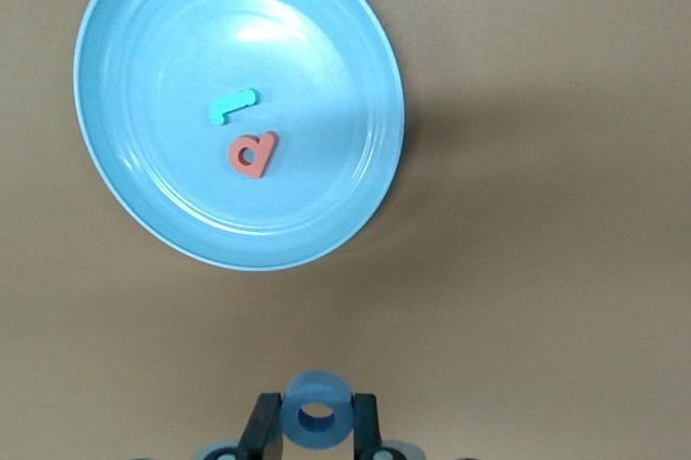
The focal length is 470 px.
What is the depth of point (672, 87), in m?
0.268
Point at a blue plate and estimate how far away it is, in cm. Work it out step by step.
Location: (193, 28)
Edge pixels: (77, 106), (403, 106)
Span in pixels = 403 - 77 = 326 px
True span ≈ 19.5 cm
Distance = focal length × true span / span in pixels = 470 × 19.5 / 326 = 28.1 cm
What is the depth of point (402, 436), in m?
0.394
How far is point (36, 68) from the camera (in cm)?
30.2
